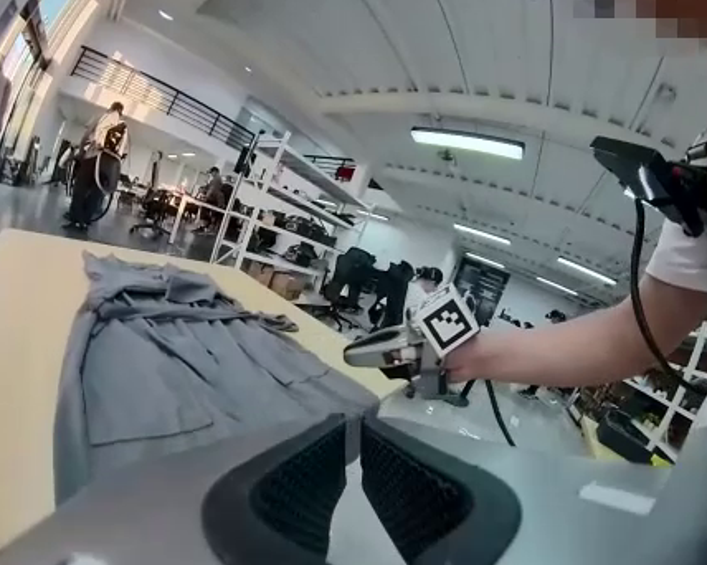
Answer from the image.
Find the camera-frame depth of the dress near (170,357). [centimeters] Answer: 32.7
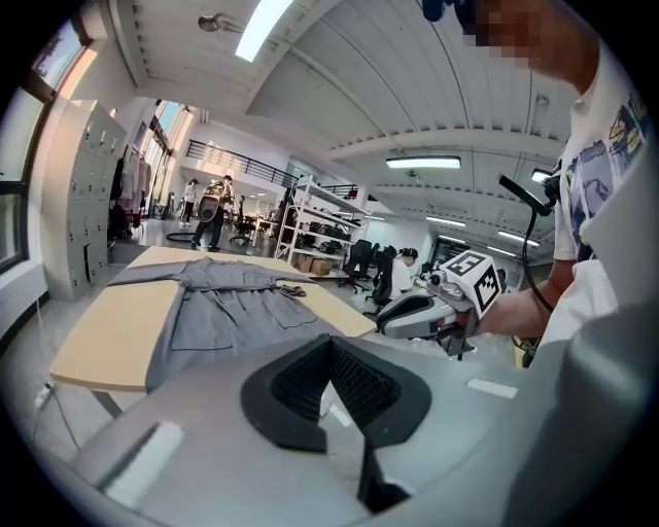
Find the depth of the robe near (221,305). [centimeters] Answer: 42.7
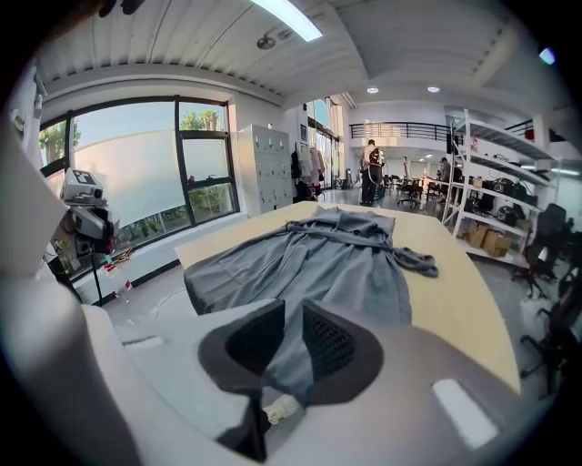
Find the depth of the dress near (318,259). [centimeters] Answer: 33.9
